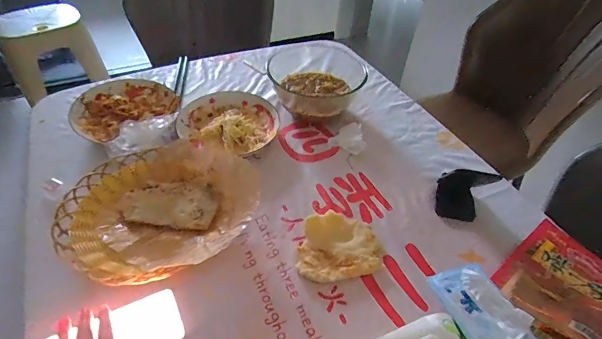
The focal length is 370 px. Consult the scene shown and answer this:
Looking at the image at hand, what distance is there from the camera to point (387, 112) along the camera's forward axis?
0.853 meters

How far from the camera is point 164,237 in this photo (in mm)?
561

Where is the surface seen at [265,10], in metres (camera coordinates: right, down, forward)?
(-0.113, -0.509, 1.225)

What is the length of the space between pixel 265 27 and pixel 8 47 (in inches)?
43.39

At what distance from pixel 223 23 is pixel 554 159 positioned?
1.187 meters

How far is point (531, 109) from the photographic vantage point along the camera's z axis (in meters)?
1.143

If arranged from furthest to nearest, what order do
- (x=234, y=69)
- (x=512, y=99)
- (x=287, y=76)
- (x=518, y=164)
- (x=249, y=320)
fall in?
(x=518, y=164) → (x=512, y=99) → (x=234, y=69) → (x=287, y=76) → (x=249, y=320)

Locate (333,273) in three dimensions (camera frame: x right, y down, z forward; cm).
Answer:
(4.9, 15.5, 54.0)

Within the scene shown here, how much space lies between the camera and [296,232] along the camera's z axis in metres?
0.593

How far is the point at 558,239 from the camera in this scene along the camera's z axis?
0.612m

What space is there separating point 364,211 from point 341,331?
0.213 meters

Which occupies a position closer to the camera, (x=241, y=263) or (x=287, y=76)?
(x=241, y=263)

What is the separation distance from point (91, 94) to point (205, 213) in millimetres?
407

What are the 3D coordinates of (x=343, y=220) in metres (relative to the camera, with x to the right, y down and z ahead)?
(0.071, 0.085, 0.605)

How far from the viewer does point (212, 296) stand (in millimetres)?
519

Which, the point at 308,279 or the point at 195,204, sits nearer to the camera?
the point at 308,279

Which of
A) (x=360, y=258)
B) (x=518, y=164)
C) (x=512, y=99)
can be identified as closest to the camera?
(x=360, y=258)

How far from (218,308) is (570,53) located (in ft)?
2.925

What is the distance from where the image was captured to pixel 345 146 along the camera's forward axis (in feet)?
2.392

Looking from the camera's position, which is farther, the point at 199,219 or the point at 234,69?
the point at 234,69

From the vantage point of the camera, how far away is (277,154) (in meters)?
0.720

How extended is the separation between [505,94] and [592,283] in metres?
0.821

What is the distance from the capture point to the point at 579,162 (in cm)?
84.1
